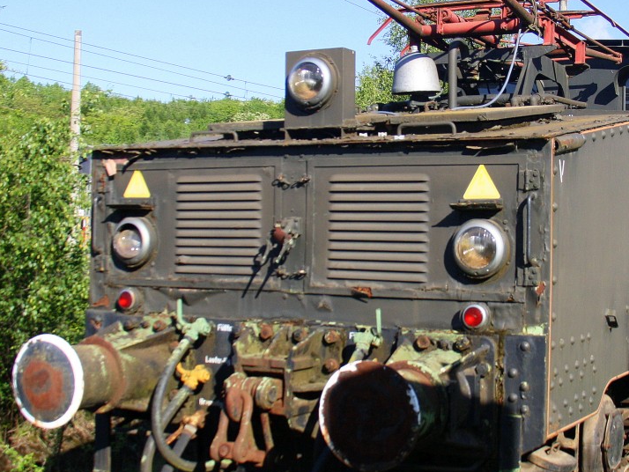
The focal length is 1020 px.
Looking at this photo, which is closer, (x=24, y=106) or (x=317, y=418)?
(x=317, y=418)

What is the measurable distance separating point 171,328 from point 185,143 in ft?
3.37

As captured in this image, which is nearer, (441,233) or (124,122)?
(441,233)

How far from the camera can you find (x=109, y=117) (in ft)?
92.5

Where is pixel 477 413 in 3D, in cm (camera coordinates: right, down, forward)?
(71, 77, 440)

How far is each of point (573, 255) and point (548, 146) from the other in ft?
1.93

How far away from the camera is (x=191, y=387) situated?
4.90 m

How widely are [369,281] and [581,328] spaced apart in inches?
41.4

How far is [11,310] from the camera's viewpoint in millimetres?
7358

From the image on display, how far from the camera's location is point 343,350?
4.86m

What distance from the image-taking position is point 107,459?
17.9 feet

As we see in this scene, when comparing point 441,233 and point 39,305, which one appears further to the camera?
point 39,305

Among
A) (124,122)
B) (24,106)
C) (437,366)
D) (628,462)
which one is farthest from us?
(124,122)

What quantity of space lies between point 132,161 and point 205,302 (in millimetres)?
959

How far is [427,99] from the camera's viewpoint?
6342 mm

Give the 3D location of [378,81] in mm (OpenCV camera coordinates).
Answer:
(1277, -3092, 20234)

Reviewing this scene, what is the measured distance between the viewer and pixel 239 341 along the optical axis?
4.97m

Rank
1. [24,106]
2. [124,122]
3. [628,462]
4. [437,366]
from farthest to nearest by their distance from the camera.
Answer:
[124,122] > [24,106] > [628,462] > [437,366]

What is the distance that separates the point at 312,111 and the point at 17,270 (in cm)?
313

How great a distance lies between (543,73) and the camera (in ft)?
21.8

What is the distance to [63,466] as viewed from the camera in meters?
7.83

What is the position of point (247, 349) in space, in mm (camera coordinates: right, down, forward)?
(-319, 538, 4903)

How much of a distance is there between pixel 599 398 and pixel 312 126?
81.0 inches
